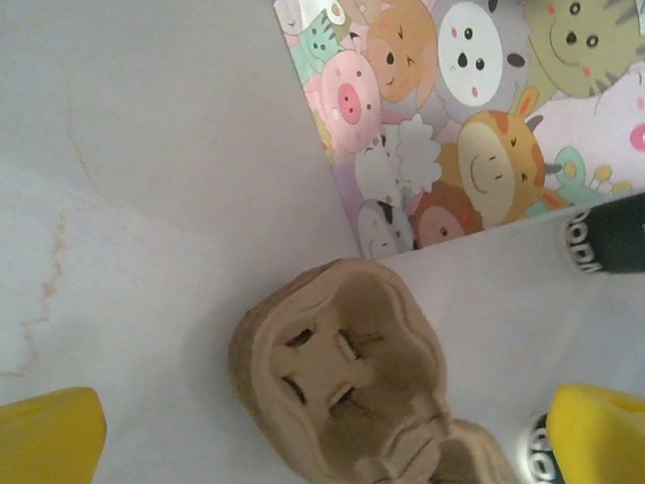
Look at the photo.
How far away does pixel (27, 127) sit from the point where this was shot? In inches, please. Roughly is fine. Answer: About 9in from the camera.
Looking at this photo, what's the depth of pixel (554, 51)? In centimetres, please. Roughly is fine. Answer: Roughly 18cm from the viewpoint.
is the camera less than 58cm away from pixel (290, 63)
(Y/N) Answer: Y.
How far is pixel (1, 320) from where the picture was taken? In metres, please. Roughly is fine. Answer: Roughly 0.22m.
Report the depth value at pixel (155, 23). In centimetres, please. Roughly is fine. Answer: 29cm, roughly.
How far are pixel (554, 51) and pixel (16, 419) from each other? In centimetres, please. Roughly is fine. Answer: Somewhere around 21cm.
